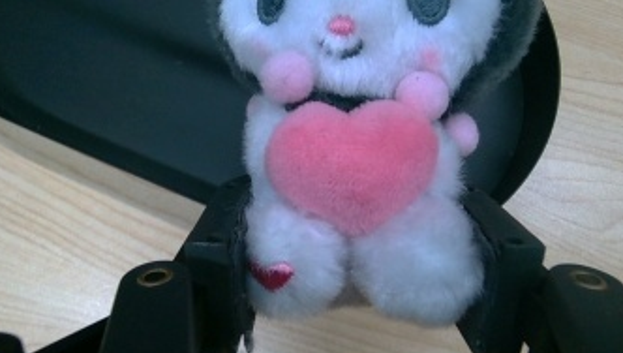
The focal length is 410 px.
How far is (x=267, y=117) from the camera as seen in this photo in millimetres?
75

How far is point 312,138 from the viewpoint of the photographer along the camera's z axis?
6.5 cm

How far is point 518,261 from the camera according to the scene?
0.237ft

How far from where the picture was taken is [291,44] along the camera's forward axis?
7.1 centimetres

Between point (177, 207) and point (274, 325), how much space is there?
70mm

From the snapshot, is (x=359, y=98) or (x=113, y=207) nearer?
(x=359, y=98)

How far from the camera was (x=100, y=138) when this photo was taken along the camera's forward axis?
0.196m

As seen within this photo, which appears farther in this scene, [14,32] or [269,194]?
[14,32]

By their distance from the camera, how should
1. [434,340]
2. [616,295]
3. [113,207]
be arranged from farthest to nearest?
[113,207], [434,340], [616,295]

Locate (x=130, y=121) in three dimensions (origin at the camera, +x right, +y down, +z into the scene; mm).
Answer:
(-87, -26, 196)

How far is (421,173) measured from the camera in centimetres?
6.6

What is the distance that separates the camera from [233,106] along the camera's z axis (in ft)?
0.639

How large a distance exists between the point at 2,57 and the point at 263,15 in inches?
8.03

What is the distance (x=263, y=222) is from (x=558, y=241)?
0.156 meters

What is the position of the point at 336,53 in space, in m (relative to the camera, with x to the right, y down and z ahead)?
(0.004, -0.020, 0.069)

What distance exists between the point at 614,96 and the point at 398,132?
0.178 m

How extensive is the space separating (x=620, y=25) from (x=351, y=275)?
0.676 ft

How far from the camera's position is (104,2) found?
21.0 centimetres

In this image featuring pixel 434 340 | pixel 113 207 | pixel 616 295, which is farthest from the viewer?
pixel 113 207

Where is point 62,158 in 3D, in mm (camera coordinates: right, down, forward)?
(-120, -9, 197)

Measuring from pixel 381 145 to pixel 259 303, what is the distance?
0.038 m

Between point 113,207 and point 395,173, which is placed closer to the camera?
point 395,173

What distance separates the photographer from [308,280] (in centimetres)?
7.0
